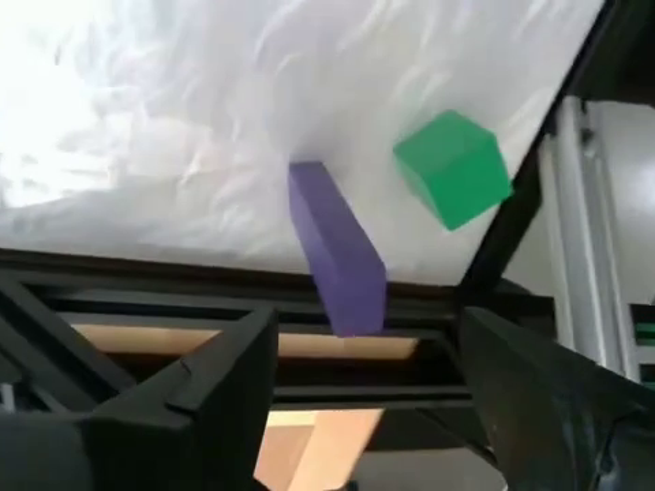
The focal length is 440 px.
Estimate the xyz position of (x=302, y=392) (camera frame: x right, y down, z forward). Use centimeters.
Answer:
(-1.3, 7.4, 22.1)

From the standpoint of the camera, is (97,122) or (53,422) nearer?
(53,422)

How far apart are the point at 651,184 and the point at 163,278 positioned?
25.1 cm

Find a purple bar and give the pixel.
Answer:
[336,266]

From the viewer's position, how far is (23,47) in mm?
133

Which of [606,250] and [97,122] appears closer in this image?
[97,122]

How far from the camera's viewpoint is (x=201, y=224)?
18.1 centimetres

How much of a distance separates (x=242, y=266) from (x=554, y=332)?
169mm

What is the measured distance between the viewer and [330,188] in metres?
0.16

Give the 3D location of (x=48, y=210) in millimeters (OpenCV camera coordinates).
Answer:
(-105, -13, 162)

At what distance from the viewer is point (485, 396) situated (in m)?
0.09

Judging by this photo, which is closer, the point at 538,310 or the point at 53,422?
the point at 53,422

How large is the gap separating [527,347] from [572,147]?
143 mm

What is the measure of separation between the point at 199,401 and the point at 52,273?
0.14 meters

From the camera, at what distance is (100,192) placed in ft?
0.54

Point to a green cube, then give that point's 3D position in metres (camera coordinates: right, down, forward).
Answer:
[455, 167], at (0.046, -0.028, 0.162)

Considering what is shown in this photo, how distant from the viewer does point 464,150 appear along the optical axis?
0.16 m

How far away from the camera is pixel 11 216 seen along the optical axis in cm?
15.9

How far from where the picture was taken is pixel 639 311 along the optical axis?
291 millimetres
